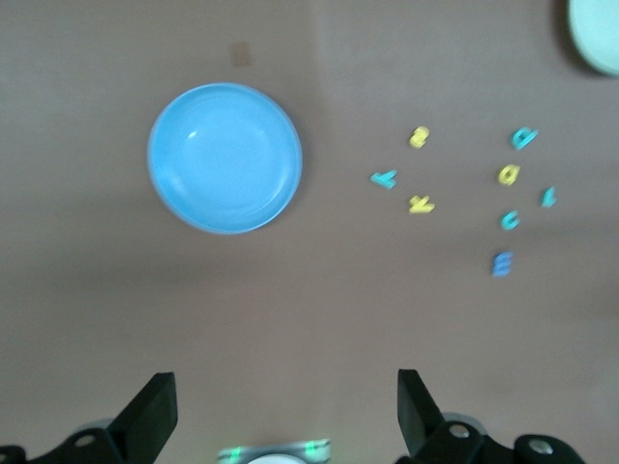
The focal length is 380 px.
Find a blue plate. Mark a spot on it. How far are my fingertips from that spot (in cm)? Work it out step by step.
Where the fingertips would meet: at (289, 377), depth ≈ 16.4 cm
Blue plate: at (224, 147), depth ≈ 51.0 cm
Ahead = object depth - fingertip depth = 51.0 - 16.4 = 34.6 cm
Right of the fingertips ≈ -10.9 cm
Down from the fingertips ≈ -18.3 cm
Total distance = √(ahead² + right² + down²) = √(34.6² + (-10.9)² + (-18.3)²) = 40.6 cm
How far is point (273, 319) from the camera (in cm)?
59.6
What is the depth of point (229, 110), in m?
0.496
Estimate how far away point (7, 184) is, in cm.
50.3
